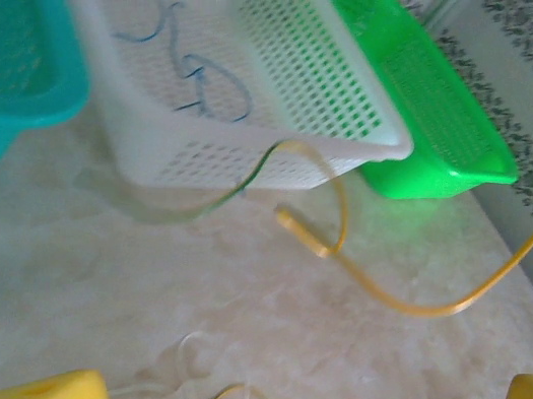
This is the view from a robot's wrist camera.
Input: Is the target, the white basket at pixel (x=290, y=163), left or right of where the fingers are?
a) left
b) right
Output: a)
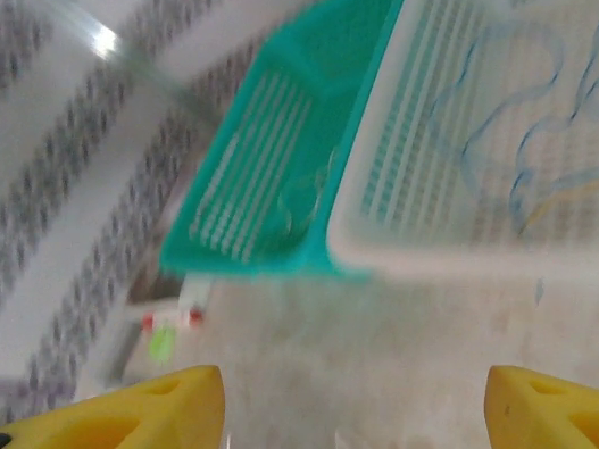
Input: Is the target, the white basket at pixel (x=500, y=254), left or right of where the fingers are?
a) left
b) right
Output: b)
